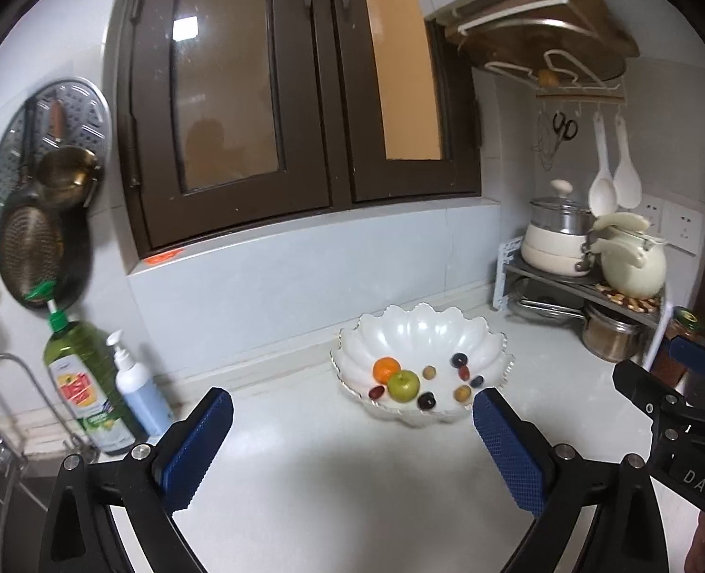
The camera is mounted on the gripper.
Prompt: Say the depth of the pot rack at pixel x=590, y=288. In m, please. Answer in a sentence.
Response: In this image, the depth of the pot rack at pixel x=590, y=288 is roughly 0.434 m.

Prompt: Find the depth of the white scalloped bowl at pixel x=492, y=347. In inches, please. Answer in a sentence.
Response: The estimated depth of the white scalloped bowl at pixel x=492, y=347 from the camera is 17.4 in.

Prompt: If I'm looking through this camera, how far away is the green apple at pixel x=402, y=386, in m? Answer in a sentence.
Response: In this image, the depth of the green apple at pixel x=402, y=386 is roughly 0.392 m.

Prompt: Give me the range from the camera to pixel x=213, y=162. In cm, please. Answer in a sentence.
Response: The estimated depth of pixel x=213, y=162 from the camera is 43.3 cm.

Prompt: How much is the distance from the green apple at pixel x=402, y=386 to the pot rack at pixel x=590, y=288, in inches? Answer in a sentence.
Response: The green apple at pixel x=402, y=386 and the pot rack at pixel x=590, y=288 are 16.5 in apart.

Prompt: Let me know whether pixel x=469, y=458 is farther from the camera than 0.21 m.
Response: yes

